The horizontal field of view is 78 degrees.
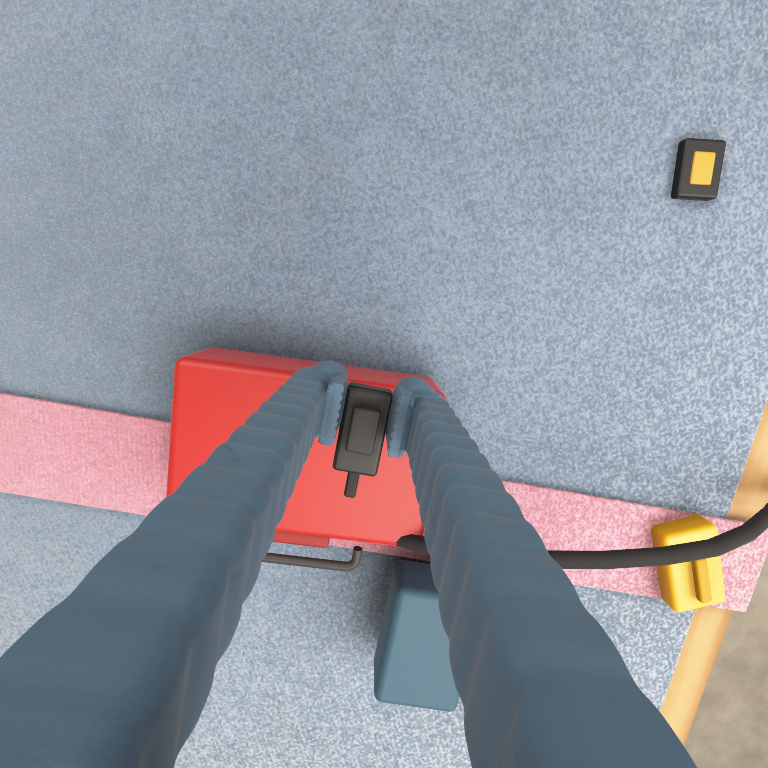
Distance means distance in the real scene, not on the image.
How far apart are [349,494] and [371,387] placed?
0.244ft

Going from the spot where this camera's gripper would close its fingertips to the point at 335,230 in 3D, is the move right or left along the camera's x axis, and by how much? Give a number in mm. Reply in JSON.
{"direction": "left", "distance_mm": 33}

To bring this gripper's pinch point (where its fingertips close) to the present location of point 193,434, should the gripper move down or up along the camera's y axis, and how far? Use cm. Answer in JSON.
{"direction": "down", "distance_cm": 2.5}

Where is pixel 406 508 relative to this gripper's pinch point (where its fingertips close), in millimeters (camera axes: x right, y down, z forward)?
(30, 89, 92)

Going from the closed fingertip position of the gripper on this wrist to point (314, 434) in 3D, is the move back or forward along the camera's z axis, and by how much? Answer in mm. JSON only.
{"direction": "back", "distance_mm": 58}

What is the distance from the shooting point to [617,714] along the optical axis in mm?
71

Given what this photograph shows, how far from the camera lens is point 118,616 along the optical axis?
0.233 feet

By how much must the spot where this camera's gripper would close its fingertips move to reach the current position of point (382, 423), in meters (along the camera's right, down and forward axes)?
(0.010, 0.010, -0.001)

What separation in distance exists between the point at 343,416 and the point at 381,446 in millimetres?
32

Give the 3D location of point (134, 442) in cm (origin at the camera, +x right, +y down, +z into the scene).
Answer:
(-24.1, 5.7, 45.5)

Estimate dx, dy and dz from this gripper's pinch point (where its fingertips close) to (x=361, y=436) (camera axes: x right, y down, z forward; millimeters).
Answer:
(-3, 18, -8)

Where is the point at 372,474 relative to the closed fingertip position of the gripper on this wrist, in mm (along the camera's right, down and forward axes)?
(3, 44, 5)

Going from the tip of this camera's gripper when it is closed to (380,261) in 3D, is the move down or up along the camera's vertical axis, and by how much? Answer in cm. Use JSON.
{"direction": "up", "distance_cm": 12.9}

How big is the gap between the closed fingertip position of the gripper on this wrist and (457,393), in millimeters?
179

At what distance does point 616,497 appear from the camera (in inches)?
19.10

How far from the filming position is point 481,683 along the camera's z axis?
91 millimetres

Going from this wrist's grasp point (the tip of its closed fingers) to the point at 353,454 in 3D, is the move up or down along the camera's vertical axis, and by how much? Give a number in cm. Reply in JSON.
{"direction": "down", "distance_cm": 3.0}

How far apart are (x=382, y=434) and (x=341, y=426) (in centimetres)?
2.7

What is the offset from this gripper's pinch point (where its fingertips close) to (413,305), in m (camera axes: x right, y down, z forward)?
(0.039, -0.089, 0.142)

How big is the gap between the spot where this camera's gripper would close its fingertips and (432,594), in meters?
0.214
